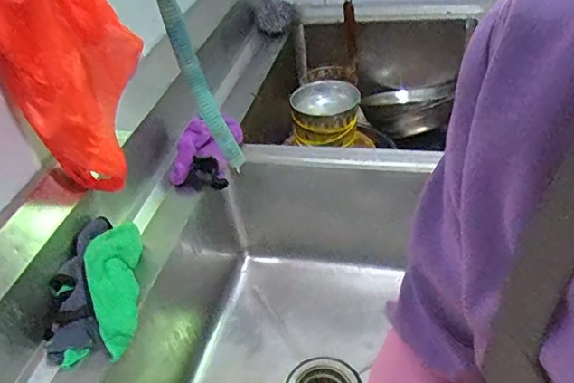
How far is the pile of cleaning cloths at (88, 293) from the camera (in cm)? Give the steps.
Endpoints: (98, 217), (87, 356)
Actual span ≈ 17.5 cm
Apparent span = √((98 - 87)² + (356 - 217)²) = 139 px
Focal length ≈ 500 px
Distance = focal length × actual span / apparent span = 500 × 17.5 / 139 = 62.9 cm
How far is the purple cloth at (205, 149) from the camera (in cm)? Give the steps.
Endpoints: (176, 144), (242, 144)
Actual span ≈ 10.3 cm
Apparent span = 242 - 176 = 66 px
Distance = focal length × actual span / apparent span = 500 × 10.3 / 66 = 78.0 cm
